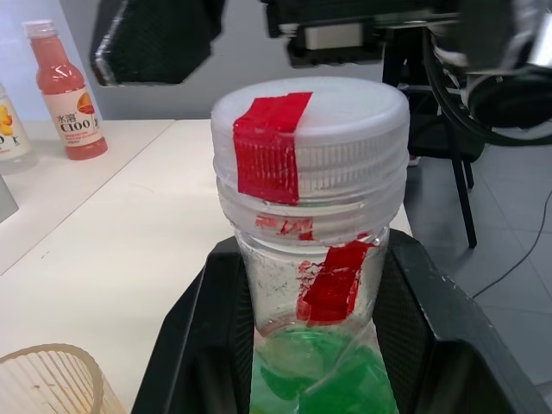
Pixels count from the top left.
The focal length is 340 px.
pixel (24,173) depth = 19.7 inches
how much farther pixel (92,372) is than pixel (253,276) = 2.2 inches
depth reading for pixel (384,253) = 2.8 inches
